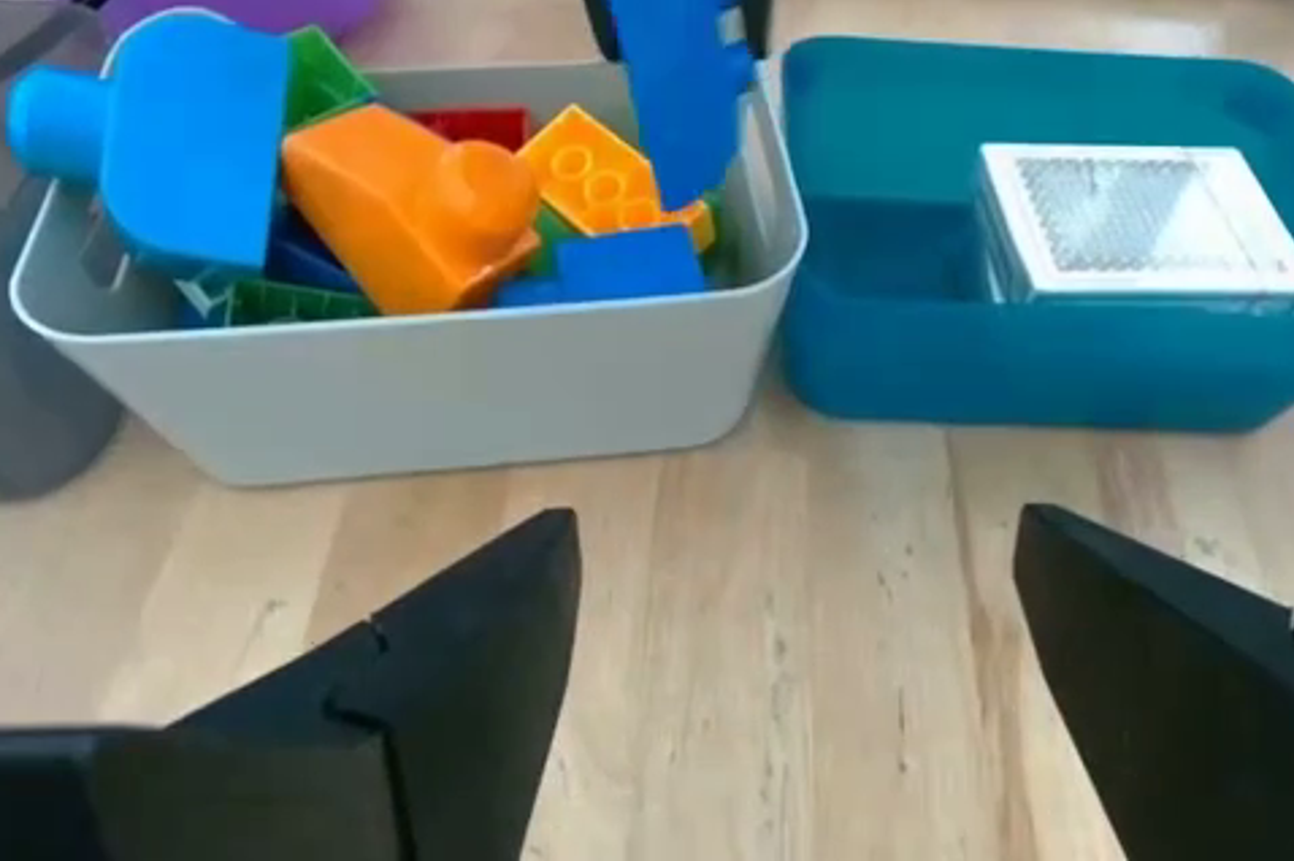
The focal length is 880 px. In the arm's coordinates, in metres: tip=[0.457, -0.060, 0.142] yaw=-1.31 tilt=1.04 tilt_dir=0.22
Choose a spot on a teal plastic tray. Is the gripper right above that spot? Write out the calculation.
Teal plastic tray: at (1111, 331)
Going straight down, the gripper lands at: (709, 822)
Error right in the picture ≈ 0.107 m
Error up in the picture ≈ 0.113 m
Picture right, in the arm's axes = (cos(yaw), sin(yaw)) = (cos(-1.31), sin(-1.31)) = (0.258, -0.966)
Picture up, in the arm's axes = (-sin(yaw), cos(yaw)) = (0.966, 0.258)
Move = error right × picture right + error up × picture up = 0.107 × (0.258, -0.966) + 0.113 × (0.966, 0.258) = (0.137, -0.074) m
New position = tip + move = (0.457, -0.060) + (0.137, -0.074) = (0.594, -0.134) m
Distance to move = √(0.137² + (-0.074)²) = 0.156 m
Lined up (within 0.02 m)? 0.156 ≥ 0.02, so no
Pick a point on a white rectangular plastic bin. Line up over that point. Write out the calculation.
White rectangular plastic bin: at (423, 388)
Going straight down, the gripper lands at: (709, 822)
Error right in the picture ≈ -0.079 m
Error up in the picture ≈ 0.091 m
Picture right, in the arm's axes = (cos(yaw), sin(yaw)) = (cos(-1.31), sin(-1.31)) = (0.258, -0.966)
Picture up, in the arm's axes = (-sin(yaw), cos(yaw)) = (0.966, 0.258)
Move = error right × picture right + error up × picture up = -0.079 × (0.258, -0.966) + 0.091 × (0.966, 0.258) = (0.068, 0.100) m
New position = tip + move = (0.457, -0.060) + (0.068, 0.100) = (0.525, 0.040) m
Distance to move = √(0.068² + 0.100²) = 0.121 m
Lined up before moving (within 0.02 m)? 0.121 ≥ 0.02, so no
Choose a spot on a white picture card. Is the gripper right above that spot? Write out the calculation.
White picture card: at (1141, 217)
Going straight down, the gripper lands at: (709, 822)
Error right in the picture ≈ 0.129 m
Error up in the picture ≈ 0.159 m
Picture right, in the arm's axes = (cos(yaw), sin(yaw)) = (cos(-1.31), sin(-1.31)) = (0.258, -0.966)
Picture up, in the arm's axes = (-sin(yaw), cos(yaw)) = (0.966, 0.258)
Move = error right × picture right + error up × picture up = 0.129 × (0.258, -0.966) + 0.159 × (0.966, 0.258) = (0.187, -0.084) m
New position = tip + move = (0.457, -0.060) + (0.187, -0.084) = (0.644, -0.144) m
Distance to move = √(0.187² + (-0.084)²) = 0.205 m
Lined up (within 0.02 m)? 0.205 ≥ 0.02, so no
